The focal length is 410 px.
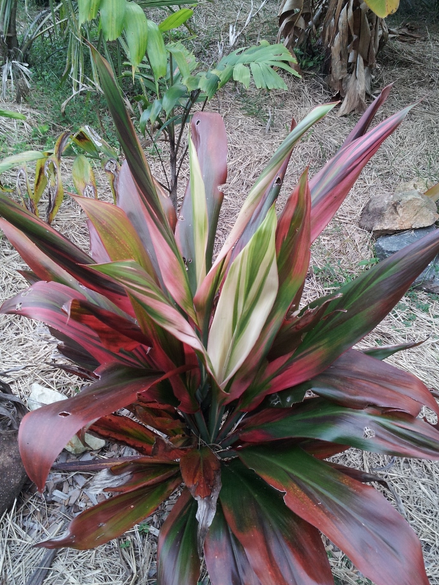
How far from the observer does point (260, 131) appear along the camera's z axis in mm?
2503

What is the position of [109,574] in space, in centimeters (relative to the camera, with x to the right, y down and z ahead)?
(-25, 65, 96)

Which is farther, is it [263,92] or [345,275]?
[263,92]

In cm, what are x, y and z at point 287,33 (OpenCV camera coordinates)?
(46, -175, 273)

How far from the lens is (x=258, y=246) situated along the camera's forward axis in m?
0.63

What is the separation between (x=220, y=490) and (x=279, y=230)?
0.51 metres

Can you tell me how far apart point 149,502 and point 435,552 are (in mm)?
744

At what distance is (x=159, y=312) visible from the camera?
2.00ft

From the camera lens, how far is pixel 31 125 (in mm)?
2317

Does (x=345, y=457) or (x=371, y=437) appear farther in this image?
(x=345, y=457)

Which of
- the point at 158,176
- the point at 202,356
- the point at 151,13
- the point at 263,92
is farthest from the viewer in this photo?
the point at 151,13

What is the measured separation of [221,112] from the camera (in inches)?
103

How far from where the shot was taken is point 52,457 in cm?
57

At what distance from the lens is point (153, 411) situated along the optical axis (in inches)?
36.2

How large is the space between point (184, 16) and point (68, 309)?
3.64 ft

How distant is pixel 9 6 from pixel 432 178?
2.63m

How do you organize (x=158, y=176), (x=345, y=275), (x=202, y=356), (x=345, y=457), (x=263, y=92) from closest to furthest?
(x=202, y=356)
(x=345, y=457)
(x=345, y=275)
(x=158, y=176)
(x=263, y=92)

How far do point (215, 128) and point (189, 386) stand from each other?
0.61 meters

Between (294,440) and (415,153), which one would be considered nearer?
(294,440)

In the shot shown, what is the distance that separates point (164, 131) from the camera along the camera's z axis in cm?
175

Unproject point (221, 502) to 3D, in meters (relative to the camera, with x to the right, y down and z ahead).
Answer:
(0.00, 0.40, 0.80)

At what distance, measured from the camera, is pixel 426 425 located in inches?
29.0

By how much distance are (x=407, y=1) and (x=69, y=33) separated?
3.06 meters
